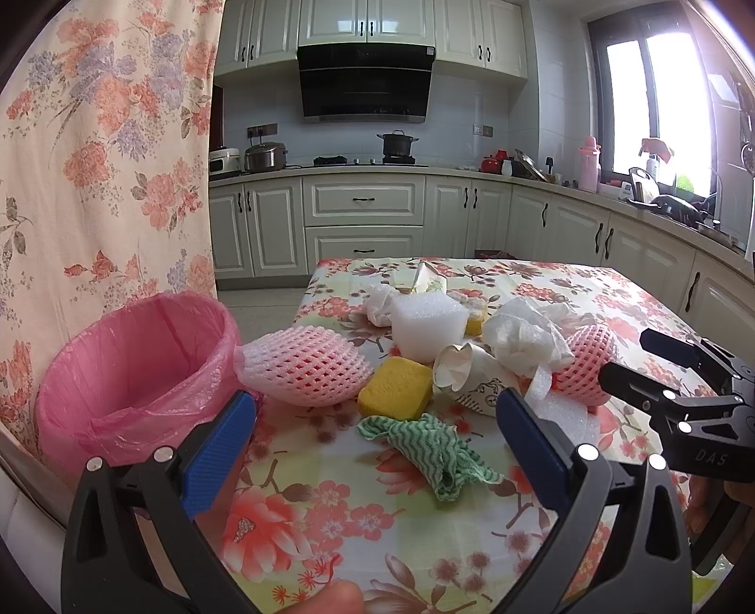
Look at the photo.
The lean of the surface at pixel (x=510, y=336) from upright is 33°.
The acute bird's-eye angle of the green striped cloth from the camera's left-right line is 43°.
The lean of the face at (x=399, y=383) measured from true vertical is 86°.
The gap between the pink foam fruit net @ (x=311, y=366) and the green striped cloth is 3.2 cm.
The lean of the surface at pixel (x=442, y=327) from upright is 13°.
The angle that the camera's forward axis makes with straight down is 62°.
